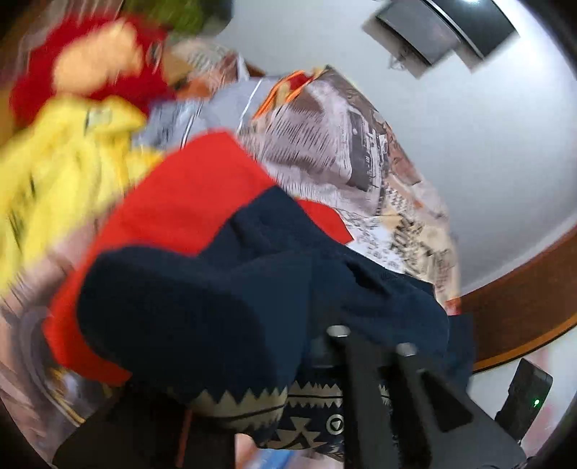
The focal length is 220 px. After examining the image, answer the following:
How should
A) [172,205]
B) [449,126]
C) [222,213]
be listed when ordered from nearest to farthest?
[172,205]
[222,213]
[449,126]

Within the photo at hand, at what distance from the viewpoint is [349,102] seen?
15.49 inches

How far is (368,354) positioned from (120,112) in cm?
34.4

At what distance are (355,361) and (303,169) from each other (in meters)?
0.326

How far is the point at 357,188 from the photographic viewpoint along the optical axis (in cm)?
39.9

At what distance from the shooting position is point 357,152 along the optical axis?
39.2 cm

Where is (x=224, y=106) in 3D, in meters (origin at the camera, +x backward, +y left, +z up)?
(-0.293, 0.099, 0.195)

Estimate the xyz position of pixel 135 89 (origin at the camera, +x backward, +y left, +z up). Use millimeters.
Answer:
(-221, 231, 218)

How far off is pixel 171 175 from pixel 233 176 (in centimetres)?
5.9

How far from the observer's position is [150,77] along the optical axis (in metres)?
0.235

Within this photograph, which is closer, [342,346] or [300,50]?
[342,346]

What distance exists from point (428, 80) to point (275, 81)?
3.465 feet

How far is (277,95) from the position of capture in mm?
326

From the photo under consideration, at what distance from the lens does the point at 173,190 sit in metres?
0.145

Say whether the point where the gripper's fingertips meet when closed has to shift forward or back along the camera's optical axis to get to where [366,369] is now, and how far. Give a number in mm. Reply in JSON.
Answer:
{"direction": "back", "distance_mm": 69}

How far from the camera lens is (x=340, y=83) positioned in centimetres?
39.2

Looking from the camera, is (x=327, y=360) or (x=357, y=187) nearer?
(x=327, y=360)

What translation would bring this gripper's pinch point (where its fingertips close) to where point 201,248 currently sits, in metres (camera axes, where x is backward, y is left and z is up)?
(-0.013, 0.059, 0.025)

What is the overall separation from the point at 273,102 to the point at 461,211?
5.163 ft

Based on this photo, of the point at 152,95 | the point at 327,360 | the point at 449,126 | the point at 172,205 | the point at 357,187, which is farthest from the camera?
the point at 449,126

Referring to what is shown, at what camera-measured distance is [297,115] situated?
0.320m

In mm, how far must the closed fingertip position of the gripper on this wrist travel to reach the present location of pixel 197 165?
125

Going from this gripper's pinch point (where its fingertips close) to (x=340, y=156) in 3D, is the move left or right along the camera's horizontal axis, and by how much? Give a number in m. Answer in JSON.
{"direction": "right", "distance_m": 0.090}

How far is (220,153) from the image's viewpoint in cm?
18.9

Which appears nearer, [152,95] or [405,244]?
[152,95]

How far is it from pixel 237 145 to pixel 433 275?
47.9 cm

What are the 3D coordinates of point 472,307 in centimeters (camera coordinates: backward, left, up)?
(-150.3, -177.7, -72.0)
